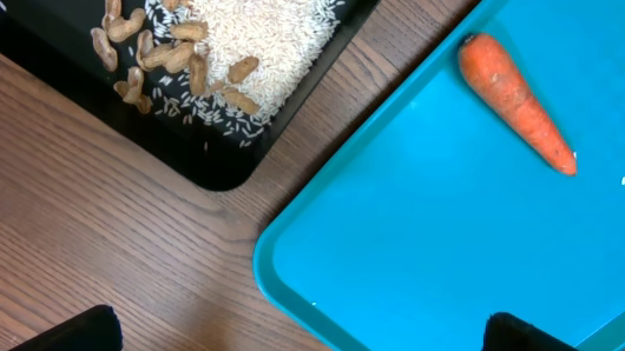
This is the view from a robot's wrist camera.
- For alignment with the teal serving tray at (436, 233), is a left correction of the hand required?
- No.
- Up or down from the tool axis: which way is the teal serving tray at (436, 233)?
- You'd move down.
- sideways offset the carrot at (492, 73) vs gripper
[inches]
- 4.7 in right.
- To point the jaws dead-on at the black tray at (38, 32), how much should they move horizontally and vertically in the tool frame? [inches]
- The gripper should go 7.0 in left and 2.2 in up.
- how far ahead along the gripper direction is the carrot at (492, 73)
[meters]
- The carrot at (492, 73): 0.179 m.
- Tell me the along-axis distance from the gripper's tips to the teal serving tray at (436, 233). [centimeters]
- Approximately 18.9 cm.
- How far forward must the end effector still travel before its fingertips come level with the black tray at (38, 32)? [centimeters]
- Approx. 20.5 cm.
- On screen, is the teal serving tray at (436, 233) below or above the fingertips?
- In the image, the teal serving tray at (436, 233) is above the fingertips.
